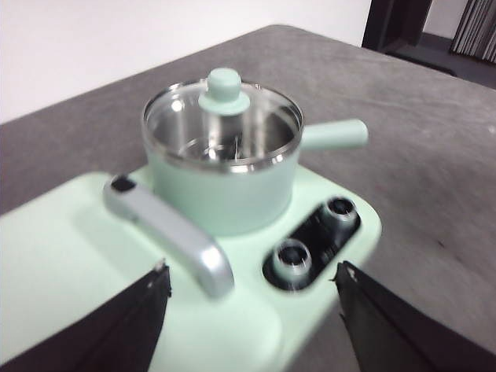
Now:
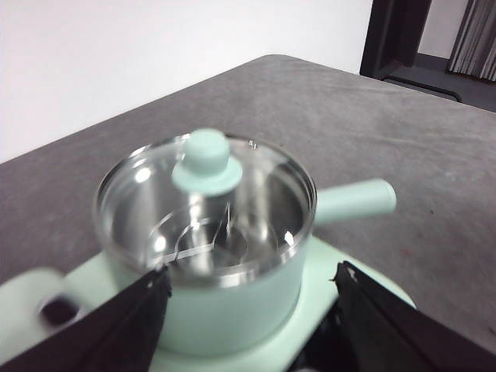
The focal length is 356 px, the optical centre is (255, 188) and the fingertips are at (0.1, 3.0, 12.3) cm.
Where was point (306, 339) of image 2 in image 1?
[293, 230]
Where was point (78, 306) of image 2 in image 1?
[136, 182]
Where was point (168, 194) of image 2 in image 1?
[193, 125]
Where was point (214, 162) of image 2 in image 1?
[230, 90]
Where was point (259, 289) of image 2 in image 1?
[257, 178]
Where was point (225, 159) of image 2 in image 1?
[237, 90]
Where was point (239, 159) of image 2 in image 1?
[248, 94]
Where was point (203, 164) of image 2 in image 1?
[221, 91]
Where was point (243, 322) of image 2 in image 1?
[246, 207]
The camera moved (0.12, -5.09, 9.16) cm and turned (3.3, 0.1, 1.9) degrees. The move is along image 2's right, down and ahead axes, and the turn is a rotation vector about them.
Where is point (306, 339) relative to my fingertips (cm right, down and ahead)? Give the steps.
Match in image 1: (293, 230)
Lens distortion: small
Without the rotation = (293, 230) rotated by (-3.3, -0.1, -1.9) degrees = (294, 250)
Disparity in y = 250 − 339 = -89 px
Pixels from centre = 250 − 188 = 62 px
Depth = (focal length × move down − pixels from centre × move ahead) / disparity = (356 × (-5.09) − 62 × 9.16) / (-89) = (-1812.04 − 567.92) / (-89) = -2379.96 / (-89) = 26.7 cm
Right of the camera = (x − centre x) × depth / focal length = (306 − 255) × 26.7 / 356 = 3.8 cm
Down from the camera = (y − centre y) × depth / focal length = (339 − 188) × 26.7 / 356 = 11.3 cm
Offset = (right, down, depth) − fingertips = (3.8, 11.3, 26.7) − (0.1, 3.0, 12.3) = (3.7, 8.3, 14.4) cm
Would closing now pinch that exact spot? no
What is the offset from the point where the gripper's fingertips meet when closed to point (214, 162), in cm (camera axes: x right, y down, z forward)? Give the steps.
Match in image 1: (230, 90)
Lens distortion: small
Without the rotation = (230, 90) rotated by (-3.3, -0.1, -1.9) degrees = (227, 113)
Disparity in y = 113 − 162 = -49 px
Pixels from centre = 113 − 188 = -75 px
Depth = (focal length × move down − pixels from centre × move ahead) / disparity = (356 × (-5.09) − (-75) × 9.16) / (-49) = (-1812.04 − (-687)) / (-49) = -1125.04 / (-49) = 23.0 cm
Right of the camera = (x − centre x) × depth / focal length = (214 − 255) × 23.0 / 356 = -2.6 cm
Down from the camera = (y − centre y) × depth / focal length = (162 − 188) × 23.0 / 356 = -1.7 cm
Offset = (right, down, depth) − fingertips = (-2.6, -1.7, 23.0) − (0.1, 3.0, 12.3) = (-2.7, -4.7, 10.7) cm
Would closing now pinch that exact spot? no
